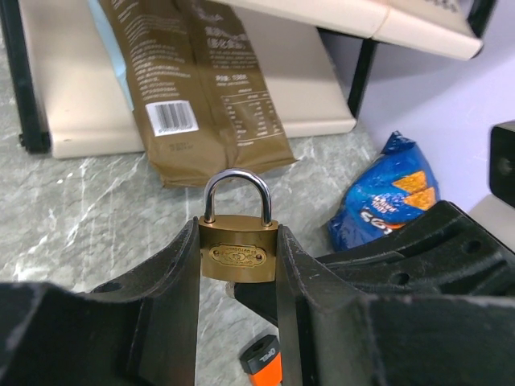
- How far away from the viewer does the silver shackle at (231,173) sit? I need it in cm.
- 13.3 cm
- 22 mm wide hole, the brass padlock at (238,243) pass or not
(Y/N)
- N
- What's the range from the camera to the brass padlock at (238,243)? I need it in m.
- 0.140 m
